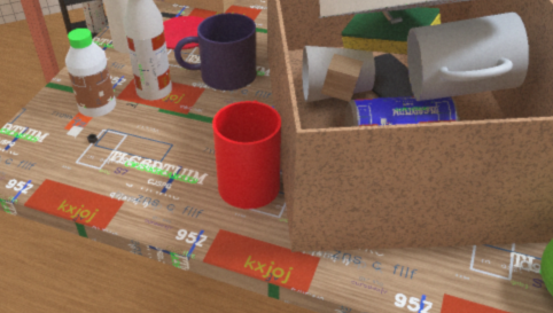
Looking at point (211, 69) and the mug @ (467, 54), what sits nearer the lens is the mug @ (467, 54).
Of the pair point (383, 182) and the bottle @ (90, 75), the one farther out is the bottle @ (90, 75).
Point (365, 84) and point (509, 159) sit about 271 mm from each other.
